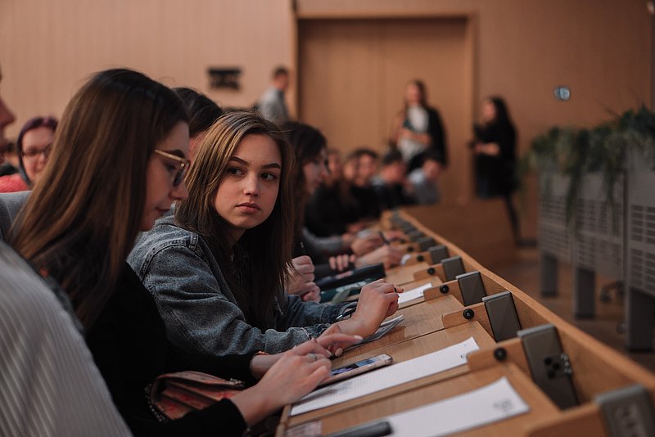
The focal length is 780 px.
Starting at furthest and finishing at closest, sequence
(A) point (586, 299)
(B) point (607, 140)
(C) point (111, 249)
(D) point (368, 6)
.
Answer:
(D) point (368, 6)
(A) point (586, 299)
(B) point (607, 140)
(C) point (111, 249)

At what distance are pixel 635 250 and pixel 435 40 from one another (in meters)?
6.42

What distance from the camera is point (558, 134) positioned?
6059mm

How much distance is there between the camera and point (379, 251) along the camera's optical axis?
349 centimetres

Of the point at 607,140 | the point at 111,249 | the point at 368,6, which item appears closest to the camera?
the point at 111,249

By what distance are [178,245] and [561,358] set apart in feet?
3.23

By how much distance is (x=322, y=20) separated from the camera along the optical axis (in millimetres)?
10164

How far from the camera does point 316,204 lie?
251 inches

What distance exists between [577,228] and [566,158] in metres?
0.54

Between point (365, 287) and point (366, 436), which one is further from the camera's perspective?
point (365, 287)

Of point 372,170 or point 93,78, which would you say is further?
point 372,170

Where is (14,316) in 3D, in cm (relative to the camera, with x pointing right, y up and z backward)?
(-46, -14, -113)

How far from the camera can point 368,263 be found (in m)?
3.50

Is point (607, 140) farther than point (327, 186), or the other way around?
point (327, 186)

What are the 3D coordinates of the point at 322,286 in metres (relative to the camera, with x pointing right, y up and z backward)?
(-0.02, -0.28, -3.24)

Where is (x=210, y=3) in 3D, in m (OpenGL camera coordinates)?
(-1.50, 2.76, -10.00)

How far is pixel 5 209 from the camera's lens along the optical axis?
1.74m

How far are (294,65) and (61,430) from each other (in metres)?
9.11

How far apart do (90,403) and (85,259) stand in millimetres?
266

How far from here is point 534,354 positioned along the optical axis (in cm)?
138

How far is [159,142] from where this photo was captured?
1471 millimetres

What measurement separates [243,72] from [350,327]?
843 cm

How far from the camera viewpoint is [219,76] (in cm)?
1001
